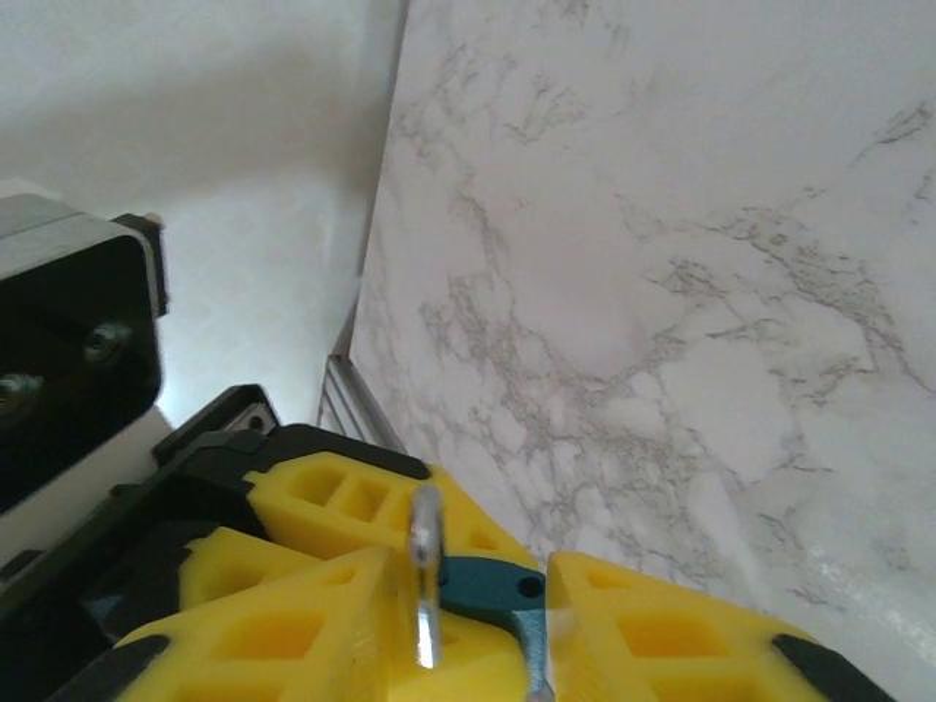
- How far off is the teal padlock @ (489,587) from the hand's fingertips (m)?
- Roughly 0.013 m.
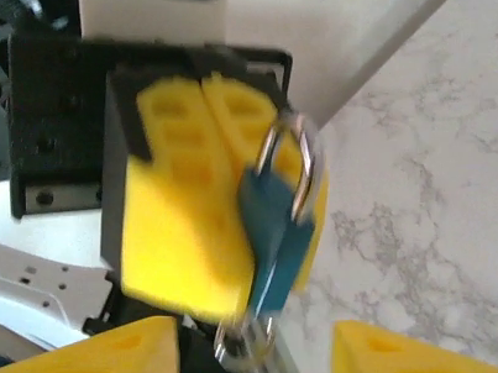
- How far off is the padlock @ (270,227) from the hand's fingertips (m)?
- Roughly 0.022 m.
